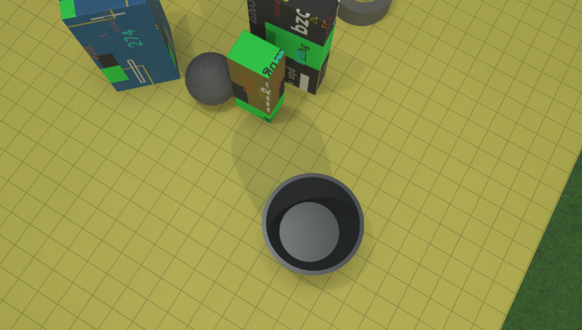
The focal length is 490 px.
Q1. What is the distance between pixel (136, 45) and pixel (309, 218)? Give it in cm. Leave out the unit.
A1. 17.0

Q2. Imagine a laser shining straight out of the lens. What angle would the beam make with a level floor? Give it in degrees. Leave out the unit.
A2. 74

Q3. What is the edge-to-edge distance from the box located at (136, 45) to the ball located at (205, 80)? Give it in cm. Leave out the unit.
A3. 0.9

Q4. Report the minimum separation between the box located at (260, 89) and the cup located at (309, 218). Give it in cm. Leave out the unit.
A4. 5.6

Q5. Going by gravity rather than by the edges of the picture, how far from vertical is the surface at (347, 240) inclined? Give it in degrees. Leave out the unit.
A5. 14

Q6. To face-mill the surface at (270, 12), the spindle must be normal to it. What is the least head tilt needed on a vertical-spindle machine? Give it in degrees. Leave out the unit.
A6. 90

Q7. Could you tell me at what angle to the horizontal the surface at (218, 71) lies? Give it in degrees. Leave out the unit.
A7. 24

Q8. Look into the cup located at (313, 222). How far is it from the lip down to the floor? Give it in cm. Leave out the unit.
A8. 4.1

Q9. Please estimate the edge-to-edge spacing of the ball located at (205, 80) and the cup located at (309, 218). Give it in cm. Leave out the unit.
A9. 8.3

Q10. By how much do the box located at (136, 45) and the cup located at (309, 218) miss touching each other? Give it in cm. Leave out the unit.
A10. 12.5

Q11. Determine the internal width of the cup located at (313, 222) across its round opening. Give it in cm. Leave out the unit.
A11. 6.1

